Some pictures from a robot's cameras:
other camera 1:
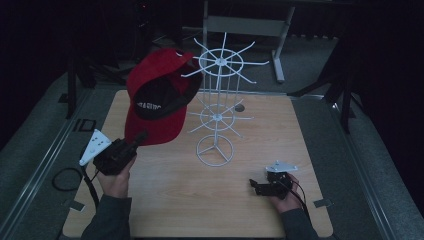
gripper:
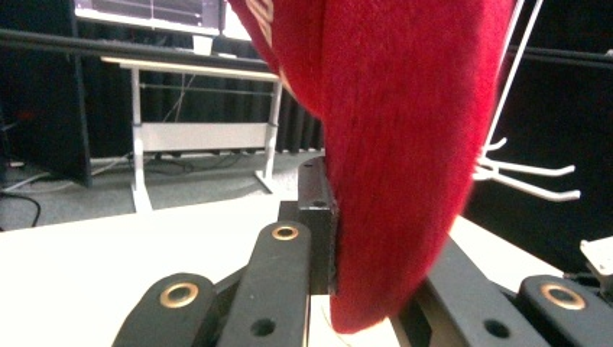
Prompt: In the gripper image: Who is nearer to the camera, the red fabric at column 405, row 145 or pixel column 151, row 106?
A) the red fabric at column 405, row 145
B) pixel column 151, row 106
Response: A) the red fabric at column 405, row 145

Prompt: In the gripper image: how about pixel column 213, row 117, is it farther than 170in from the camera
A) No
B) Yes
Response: A) No

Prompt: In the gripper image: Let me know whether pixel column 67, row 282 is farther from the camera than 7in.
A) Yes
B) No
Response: A) Yes

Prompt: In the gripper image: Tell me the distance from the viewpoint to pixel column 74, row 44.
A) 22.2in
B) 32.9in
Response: B) 32.9in

